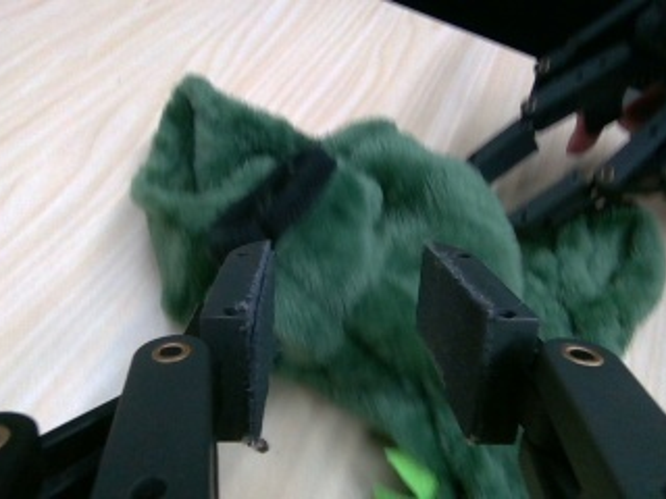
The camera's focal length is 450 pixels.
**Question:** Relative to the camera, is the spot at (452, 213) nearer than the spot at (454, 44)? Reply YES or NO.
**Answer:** YES

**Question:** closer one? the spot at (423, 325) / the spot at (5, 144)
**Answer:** The spot at (423, 325) sits closer.

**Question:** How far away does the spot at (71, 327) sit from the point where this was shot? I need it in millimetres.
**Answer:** About 180 mm from the camera.

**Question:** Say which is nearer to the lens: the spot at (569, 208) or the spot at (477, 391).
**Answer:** The spot at (477, 391), it seems.

